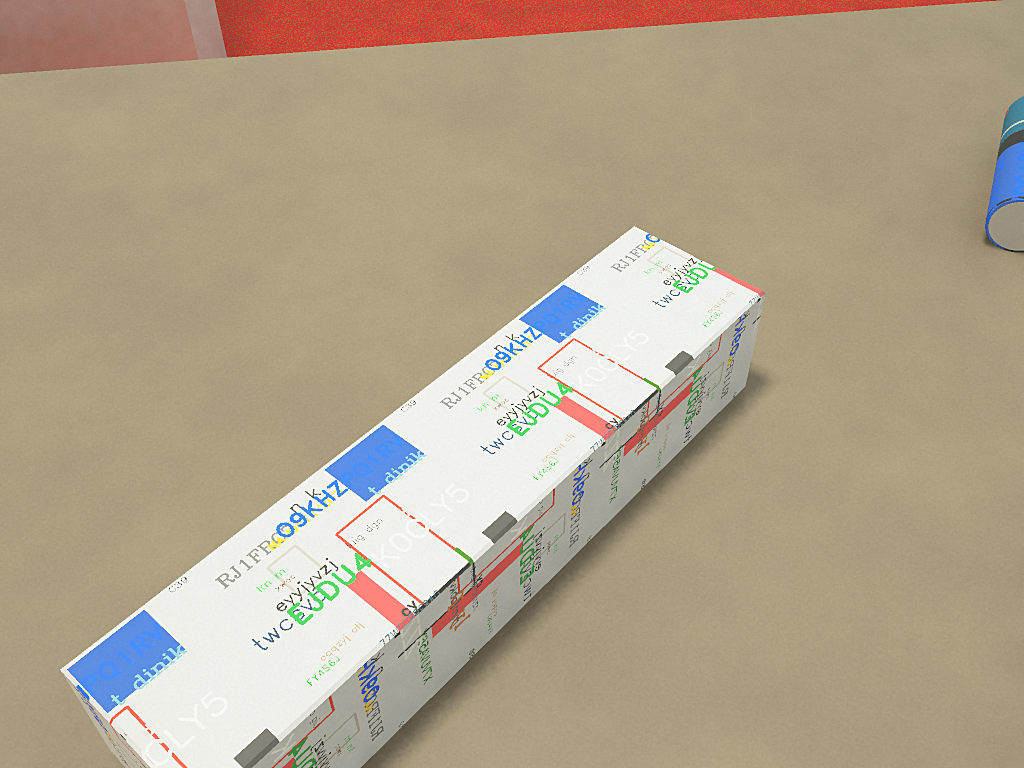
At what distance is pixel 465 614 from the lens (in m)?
0.235

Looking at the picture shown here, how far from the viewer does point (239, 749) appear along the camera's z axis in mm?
196

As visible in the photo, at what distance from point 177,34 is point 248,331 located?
1670 millimetres

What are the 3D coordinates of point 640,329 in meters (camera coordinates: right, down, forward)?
(0.033, -0.014, 0.274)

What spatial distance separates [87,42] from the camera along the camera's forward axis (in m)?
1.805

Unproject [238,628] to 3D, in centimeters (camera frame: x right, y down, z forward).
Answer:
(-5.5, 4.9, 21.3)

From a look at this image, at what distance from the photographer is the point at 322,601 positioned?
218mm

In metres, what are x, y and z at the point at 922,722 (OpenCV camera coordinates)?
(0.092, 0.076, 0.239)

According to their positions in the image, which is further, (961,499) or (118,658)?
(961,499)

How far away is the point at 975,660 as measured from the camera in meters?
0.249

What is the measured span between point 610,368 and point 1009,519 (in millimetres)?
114

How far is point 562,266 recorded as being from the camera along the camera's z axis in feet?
1.150

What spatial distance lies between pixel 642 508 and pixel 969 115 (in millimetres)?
238

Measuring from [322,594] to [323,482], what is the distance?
30mm

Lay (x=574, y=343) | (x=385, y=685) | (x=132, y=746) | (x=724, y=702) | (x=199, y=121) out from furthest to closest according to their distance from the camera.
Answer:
1. (x=199, y=121)
2. (x=574, y=343)
3. (x=724, y=702)
4. (x=385, y=685)
5. (x=132, y=746)

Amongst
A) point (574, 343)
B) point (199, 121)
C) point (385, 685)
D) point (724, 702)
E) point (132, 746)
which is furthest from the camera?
point (199, 121)

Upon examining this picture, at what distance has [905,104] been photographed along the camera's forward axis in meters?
0.418

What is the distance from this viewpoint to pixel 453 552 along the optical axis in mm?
226

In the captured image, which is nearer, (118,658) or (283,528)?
(118,658)

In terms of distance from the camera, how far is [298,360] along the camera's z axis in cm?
32.1

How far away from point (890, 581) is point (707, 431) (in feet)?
0.209

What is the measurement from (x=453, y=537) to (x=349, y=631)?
0.100 ft
